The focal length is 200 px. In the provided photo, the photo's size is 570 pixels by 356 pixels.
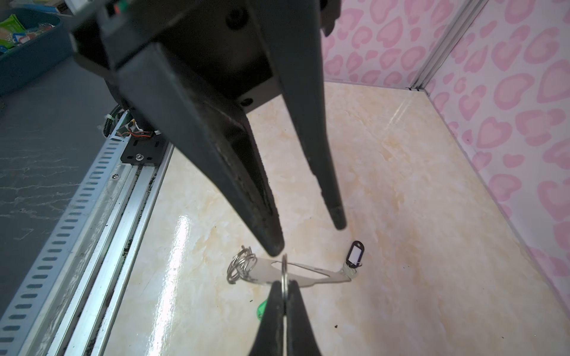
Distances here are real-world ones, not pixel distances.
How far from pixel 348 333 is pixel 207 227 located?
0.26 meters

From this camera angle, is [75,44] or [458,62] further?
[458,62]

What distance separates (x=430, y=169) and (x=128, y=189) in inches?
25.34

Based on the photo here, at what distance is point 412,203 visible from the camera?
416 mm

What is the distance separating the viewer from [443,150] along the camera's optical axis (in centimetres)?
51.6

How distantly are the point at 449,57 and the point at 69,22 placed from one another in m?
0.84

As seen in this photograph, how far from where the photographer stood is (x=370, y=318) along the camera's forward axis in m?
0.30

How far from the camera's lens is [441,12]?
55.5cm

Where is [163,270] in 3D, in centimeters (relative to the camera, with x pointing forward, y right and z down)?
(30.0, -18.1, 12.9)

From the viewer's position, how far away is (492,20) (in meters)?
0.50

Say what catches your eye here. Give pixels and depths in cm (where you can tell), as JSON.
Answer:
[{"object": "blue bin", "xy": [27, 46]}, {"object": "black-tagged key", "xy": [356, 254], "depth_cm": 34.3}, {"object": "split ring", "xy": [284, 268]}]

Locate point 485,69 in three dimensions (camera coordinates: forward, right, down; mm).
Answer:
(509, 515, -262)

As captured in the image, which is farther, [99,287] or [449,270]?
[449,270]

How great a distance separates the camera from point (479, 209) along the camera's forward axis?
0.43 meters

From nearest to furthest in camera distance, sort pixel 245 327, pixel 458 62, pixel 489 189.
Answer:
pixel 245 327 → pixel 489 189 → pixel 458 62

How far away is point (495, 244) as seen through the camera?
1.281 ft

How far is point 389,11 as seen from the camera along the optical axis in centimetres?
55.5

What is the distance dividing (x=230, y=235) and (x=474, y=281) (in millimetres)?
429
